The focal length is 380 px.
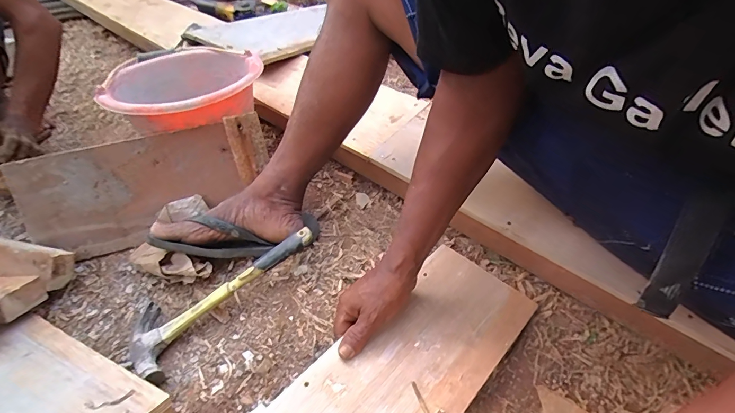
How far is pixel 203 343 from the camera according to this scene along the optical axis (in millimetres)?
537

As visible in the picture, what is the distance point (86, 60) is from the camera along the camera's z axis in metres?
1.41

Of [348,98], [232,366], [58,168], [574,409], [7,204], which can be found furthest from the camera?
[7,204]

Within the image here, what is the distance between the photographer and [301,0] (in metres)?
1.58

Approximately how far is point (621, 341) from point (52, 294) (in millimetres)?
834

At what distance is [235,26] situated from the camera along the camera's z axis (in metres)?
1.17

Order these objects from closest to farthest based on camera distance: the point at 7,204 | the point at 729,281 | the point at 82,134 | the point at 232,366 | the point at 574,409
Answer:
the point at 729,281, the point at 574,409, the point at 232,366, the point at 7,204, the point at 82,134

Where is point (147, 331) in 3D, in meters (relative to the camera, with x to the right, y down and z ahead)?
(-0.319, 0.182, 0.550)

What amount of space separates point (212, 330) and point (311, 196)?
30.0cm

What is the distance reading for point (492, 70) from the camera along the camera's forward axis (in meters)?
0.36

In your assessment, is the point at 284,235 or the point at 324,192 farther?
the point at 324,192

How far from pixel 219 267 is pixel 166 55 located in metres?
0.51

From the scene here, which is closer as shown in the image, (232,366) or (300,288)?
(232,366)

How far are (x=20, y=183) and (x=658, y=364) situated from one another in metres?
0.97

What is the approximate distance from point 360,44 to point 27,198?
23.70 inches

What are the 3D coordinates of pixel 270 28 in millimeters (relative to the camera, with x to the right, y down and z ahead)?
(-309, -568, 1213)

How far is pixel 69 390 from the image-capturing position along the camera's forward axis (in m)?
0.45

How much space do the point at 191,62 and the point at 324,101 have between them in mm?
461

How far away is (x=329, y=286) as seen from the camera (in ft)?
1.90

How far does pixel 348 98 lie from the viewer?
1.854ft

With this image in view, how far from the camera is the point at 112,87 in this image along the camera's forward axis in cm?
68.7

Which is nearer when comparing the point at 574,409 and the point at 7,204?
the point at 574,409

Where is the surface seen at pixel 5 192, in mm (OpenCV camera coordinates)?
(-762, -29, 798)
